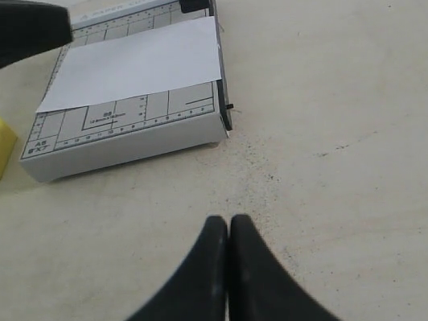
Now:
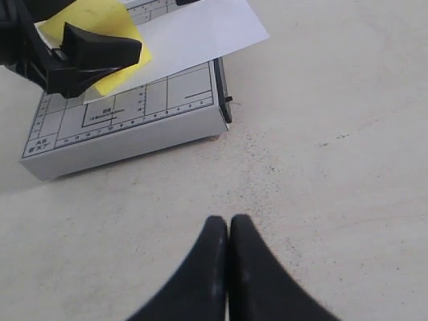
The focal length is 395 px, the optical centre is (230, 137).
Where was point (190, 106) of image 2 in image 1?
[191, 112]
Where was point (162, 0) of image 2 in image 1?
[165, 6]
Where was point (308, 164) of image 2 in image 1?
[307, 174]
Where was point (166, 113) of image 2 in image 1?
[166, 119]
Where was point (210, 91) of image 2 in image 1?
[211, 98]
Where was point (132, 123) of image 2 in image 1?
[132, 127]
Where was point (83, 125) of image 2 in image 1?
[83, 128]
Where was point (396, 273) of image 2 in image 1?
[392, 285]
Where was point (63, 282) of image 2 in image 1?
[59, 285]
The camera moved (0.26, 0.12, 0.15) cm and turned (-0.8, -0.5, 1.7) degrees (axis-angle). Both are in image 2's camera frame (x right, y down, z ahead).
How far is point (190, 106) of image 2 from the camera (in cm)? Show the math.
Same point in image 1: (191, 112)
Lens distortion: small
With the camera's turn undone = (191, 112) rotated by (0.8, 0.5, -1.7) degrees = (194, 108)
Disparity in x = 194 - 190 = 4 px, too small to triangulate
Estimated depth ≈ 32.2 cm
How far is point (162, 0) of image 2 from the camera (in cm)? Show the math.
Same point in image 1: (165, 6)
Lens distortion: small
With the camera's turn undone = (165, 6) rotated by (0.8, 0.5, -1.7) degrees = (164, 2)
Disparity in x = 164 - 162 = 2 px, too small to triangulate
Estimated depth ≈ 45.5 cm
